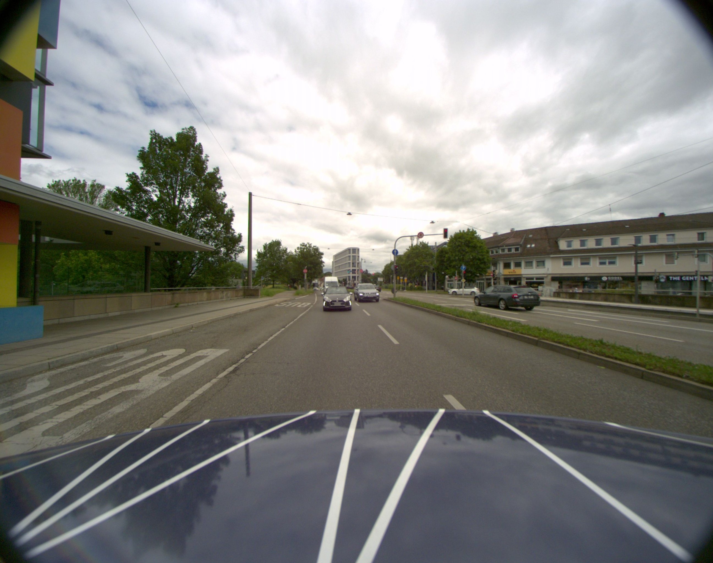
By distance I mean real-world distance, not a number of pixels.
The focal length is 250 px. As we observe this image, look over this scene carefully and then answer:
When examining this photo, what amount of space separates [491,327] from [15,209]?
12985 millimetres

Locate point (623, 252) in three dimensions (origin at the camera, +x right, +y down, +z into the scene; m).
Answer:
(38.81, -4.67, 36.63)

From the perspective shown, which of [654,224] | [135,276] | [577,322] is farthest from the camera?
[654,224]

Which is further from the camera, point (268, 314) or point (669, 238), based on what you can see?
point (669, 238)

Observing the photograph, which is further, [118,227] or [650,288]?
[650,288]

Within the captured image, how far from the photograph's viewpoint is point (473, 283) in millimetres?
44526

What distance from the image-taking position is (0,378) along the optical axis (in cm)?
401

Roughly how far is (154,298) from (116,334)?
242 inches

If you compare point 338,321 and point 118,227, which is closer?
point 118,227

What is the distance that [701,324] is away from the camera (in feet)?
34.0

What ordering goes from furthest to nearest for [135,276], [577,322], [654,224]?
[654,224], [135,276], [577,322]

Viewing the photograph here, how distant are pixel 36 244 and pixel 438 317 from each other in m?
14.1

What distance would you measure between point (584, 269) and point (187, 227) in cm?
5276

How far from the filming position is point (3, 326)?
5.44m

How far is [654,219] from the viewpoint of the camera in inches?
1541

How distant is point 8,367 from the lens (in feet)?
14.7

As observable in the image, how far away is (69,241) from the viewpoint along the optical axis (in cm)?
1016

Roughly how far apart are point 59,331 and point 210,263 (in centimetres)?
1377

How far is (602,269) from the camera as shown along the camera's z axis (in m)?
38.3

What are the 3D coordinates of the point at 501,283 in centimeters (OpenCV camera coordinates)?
(2650, -17, 4614)

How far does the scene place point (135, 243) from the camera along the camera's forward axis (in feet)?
34.5

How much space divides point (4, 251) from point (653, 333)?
19373 millimetres

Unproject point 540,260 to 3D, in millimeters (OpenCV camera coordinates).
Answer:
(30933, -4066, 42317)
